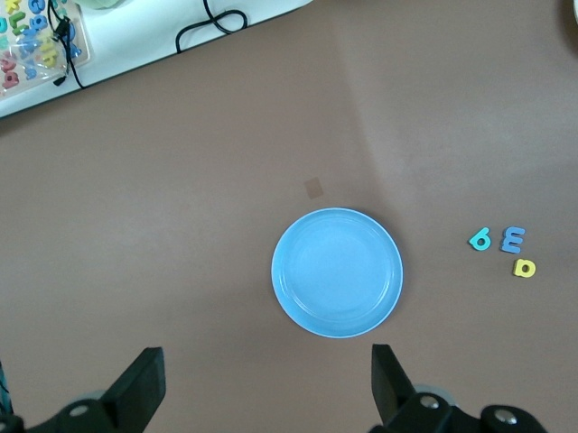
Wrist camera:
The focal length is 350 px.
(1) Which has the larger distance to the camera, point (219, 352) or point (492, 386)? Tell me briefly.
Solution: Of point (219, 352) and point (492, 386), the more distant from the viewpoint is point (219, 352).
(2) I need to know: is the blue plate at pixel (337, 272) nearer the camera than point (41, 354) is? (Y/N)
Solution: Y.
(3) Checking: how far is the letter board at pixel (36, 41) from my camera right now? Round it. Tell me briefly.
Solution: Measured from the camera, the letter board at pixel (36, 41) is 25 in away.
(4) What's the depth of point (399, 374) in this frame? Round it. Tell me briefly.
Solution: From where the picture was taken, point (399, 374) is about 5 in away.
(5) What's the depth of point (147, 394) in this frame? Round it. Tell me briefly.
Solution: The depth of point (147, 394) is 5 in.
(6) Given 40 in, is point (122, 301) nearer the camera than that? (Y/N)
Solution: Y.
